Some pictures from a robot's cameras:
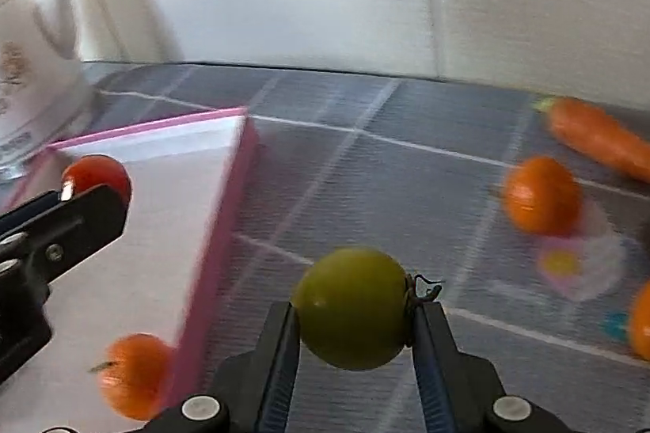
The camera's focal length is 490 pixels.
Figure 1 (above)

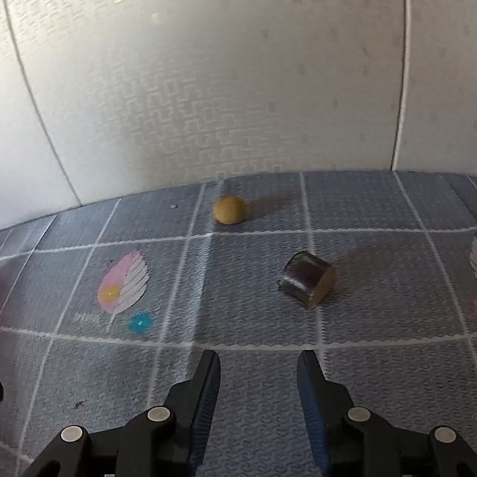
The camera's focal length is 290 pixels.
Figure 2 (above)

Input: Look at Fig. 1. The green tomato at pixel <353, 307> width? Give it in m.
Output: 0.03
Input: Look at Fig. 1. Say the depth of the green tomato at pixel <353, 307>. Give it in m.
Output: 0.11
